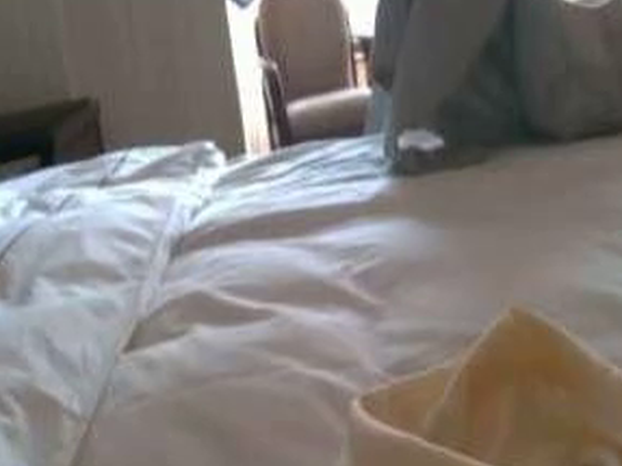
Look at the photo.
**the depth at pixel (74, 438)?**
approximately 22.4 in

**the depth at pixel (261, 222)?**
approximately 41.2 in

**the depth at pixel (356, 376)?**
approximately 23.6 in

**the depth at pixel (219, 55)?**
approximately 127.6 in

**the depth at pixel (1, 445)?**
approximately 20.3 in

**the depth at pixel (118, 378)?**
approximately 25.7 in

